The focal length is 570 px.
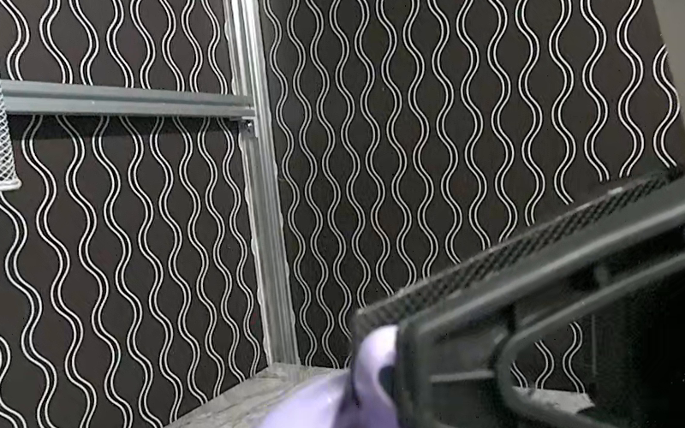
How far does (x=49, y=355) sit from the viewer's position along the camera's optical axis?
2.371 ft

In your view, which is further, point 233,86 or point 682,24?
point 233,86

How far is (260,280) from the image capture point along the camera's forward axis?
3.348ft

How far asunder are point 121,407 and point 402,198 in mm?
464

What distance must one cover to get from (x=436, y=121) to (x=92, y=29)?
0.45m

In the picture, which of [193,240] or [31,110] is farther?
[193,240]

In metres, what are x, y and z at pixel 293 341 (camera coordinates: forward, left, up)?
(1.037, 0.081, -0.214)

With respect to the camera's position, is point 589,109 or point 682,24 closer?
point 682,24

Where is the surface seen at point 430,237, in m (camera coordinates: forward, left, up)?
(0.849, -0.135, -0.034)

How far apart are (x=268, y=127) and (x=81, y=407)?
47.8 cm

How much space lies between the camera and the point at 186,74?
3.020 feet

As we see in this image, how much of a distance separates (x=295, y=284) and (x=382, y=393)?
0.95m

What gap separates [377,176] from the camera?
35.19 inches

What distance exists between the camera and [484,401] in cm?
7.5

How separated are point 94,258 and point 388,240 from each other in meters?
0.40

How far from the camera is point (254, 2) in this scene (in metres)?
0.99

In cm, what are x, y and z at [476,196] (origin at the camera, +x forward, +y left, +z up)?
(79.8, -19.3, 2.3)

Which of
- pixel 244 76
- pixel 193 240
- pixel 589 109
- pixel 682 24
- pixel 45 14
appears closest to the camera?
pixel 682 24

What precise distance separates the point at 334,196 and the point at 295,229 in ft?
0.33

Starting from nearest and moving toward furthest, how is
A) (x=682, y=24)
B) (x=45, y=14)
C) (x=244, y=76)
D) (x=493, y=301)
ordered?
(x=493, y=301) → (x=682, y=24) → (x=45, y=14) → (x=244, y=76)

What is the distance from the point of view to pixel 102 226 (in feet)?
2.61

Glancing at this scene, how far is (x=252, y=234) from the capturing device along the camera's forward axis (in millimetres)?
1013

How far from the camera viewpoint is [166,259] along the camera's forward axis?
2.852 ft
